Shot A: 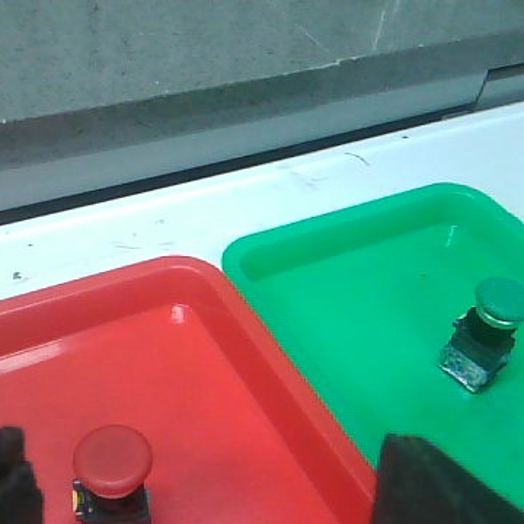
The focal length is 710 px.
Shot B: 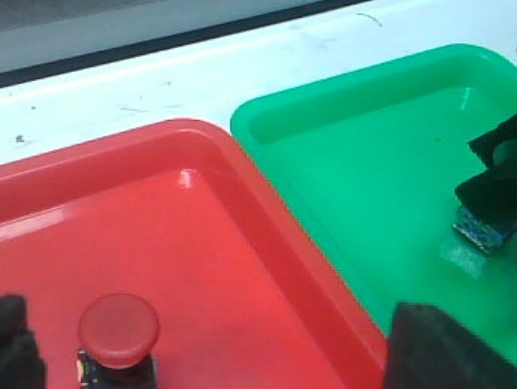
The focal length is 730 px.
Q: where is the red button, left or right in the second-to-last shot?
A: left
